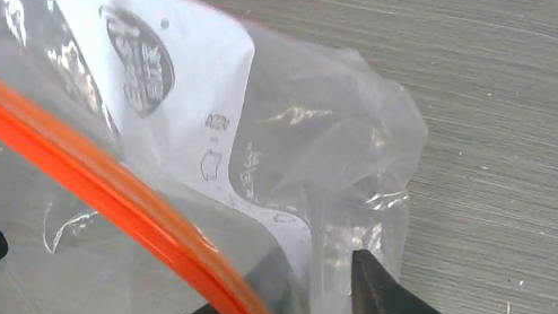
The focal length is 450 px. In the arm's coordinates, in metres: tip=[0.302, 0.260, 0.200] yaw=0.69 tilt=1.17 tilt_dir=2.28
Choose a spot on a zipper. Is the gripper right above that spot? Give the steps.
Zipper: at (95, 185)
Spot straight below the gripper: (337, 303)
Gap right in the picture ≈ -0.033 m
Gap up in the picture ≈ -0.001 m
Picture right, in the arm's axes = (cos(yaw), sin(yaw)) = (cos(0.69), sin(0.69)) = (0.771, 0.637)
Picture up, in the arm's axes = (-sin(yaw), cos(yaw)) = (-0.637, 0.771)
Move = gap right × picture right + gap up × picture up = -0.033 × (0.771, 0.637) + (-0.001) × (-0.637, 0.771) = (-0.025, -0.022) m
New position = tip + move = (0.302, 0.260) + (-0.025, -0.022) = (0.277, 0.238) m
Length of the move = √((-0.025)² + (-0.022)²) = 0.033 m
Lined up (within 0.02 m)? 0.033 ≥ 0.02, so no
